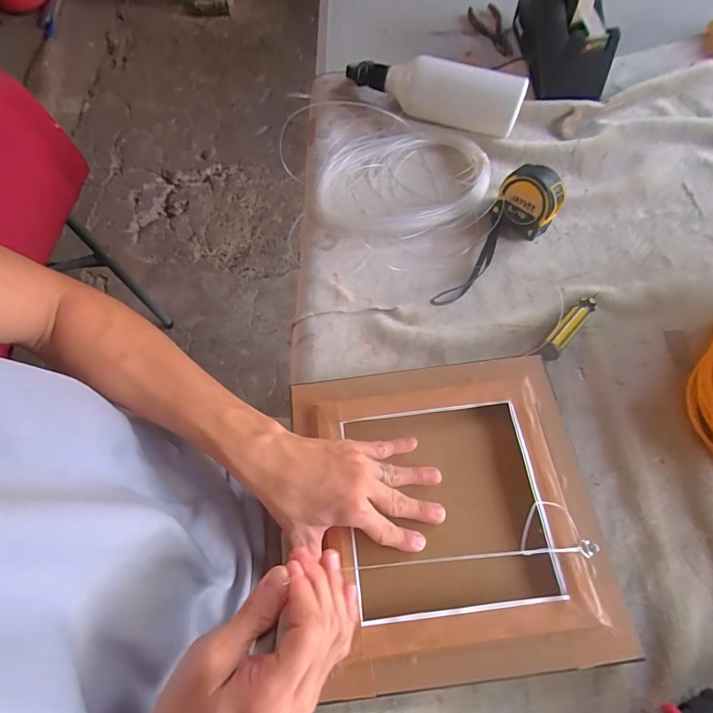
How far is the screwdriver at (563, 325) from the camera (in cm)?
40.5
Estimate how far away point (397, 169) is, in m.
0.489
